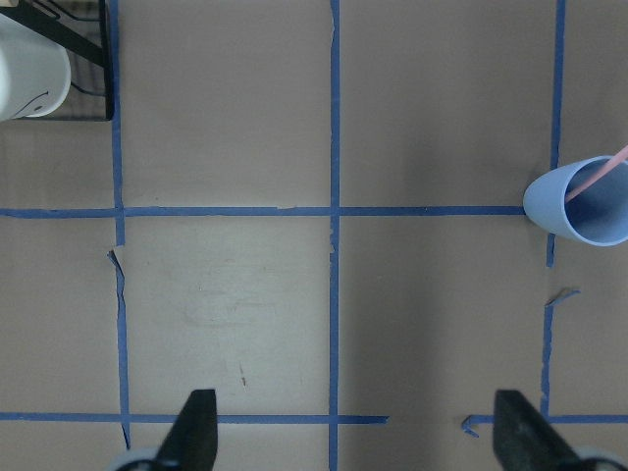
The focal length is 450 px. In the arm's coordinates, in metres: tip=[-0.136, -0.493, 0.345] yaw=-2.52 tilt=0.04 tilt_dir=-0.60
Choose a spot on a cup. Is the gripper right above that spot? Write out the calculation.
Cup: pixel (594, 220)
Spot straight below the gripper: (332, 267)
Gap right in the picture ≈ 0.266 m
Gap up in the picture ≈ 0.052 m
Picture right, in the arm's axes = (cos(yaw), sin(yaw)) = (cos(-2.52), sin(-2.52)) = (-0.813, -0.582)
Picture up, in the arm's axes = (-sin(yaw), cos(yaw)) = (0.582, -0.813)
Move = gap right · picture right + gap up · picture up = 0.266 · (-0.813, -0.582) + 0.052 · (0.582, -0.813) = (-0.186, -0.197) m
Target = tip + move = (-0.136, -0.493) + (-0.186, -0.197) = (-0.322, -0.690) m
Length of the move = √((-0.186)² + (-0.197)²) = 0.271 m
Lined up (within 0.02 m)? 0.271 ≥ 0.02, so no
